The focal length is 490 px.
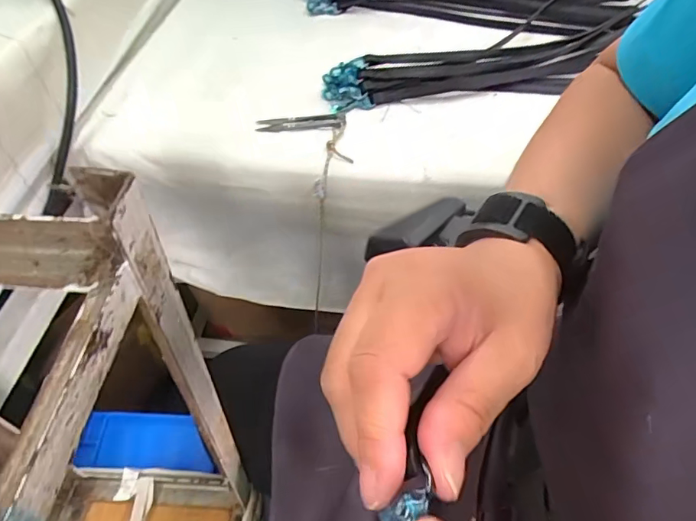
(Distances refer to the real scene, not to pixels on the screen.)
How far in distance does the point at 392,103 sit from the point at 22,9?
17.81 inches

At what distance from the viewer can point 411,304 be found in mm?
163

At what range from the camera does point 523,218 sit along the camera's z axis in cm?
23.0

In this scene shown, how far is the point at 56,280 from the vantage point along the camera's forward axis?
22.5cm

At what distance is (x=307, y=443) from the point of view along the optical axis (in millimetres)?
442

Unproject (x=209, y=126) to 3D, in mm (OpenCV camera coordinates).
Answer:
(-326, -315, 1146)

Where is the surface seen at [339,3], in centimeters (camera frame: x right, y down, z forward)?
(-1.5, -42.5, 80.5)

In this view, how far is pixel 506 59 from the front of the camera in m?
0.64

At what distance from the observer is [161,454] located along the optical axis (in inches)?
26.96

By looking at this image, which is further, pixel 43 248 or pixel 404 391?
pixel 43 248

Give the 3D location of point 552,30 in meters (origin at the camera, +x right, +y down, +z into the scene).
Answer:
(0.309, -0.348, 0.737)

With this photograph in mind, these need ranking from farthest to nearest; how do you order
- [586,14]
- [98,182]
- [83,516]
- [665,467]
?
[586,14] > [83,516] > [98,182] > [665,467]

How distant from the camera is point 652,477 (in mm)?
144

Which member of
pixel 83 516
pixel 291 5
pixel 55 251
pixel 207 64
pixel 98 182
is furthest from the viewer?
pixel 207 64

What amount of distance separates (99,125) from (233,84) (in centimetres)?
50.2

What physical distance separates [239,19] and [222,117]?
28.4 cm

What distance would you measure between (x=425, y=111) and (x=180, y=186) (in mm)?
314

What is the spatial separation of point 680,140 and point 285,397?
0.38 meters

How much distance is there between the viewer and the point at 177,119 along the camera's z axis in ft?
3.72

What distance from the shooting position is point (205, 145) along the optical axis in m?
1.21

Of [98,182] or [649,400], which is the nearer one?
[649,400]

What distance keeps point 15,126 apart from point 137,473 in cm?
40.9

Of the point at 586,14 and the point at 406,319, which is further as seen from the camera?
the point at 586,14
